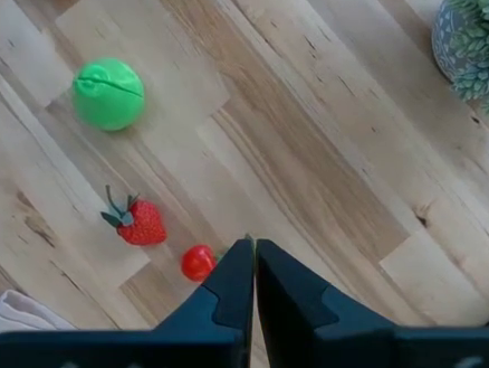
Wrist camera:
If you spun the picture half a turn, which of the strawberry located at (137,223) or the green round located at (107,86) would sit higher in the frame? The strawberry.
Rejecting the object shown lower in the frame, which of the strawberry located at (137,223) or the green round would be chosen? The green round.
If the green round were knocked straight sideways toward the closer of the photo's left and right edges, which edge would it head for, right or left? Left.
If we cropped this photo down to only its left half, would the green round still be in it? Yes.
